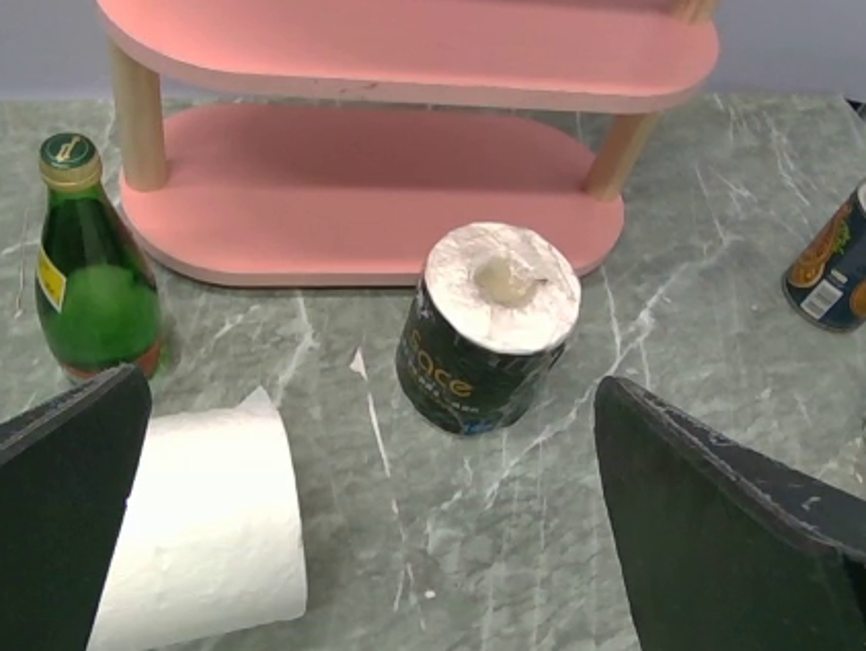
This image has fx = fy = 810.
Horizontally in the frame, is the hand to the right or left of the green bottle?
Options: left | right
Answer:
right
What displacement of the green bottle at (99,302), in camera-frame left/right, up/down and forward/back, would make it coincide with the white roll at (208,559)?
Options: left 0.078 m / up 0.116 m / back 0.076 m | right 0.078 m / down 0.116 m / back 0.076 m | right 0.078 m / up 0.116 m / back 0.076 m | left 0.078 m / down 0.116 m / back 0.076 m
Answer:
right 0.078 m / down 0.116 m / back 0.076 m
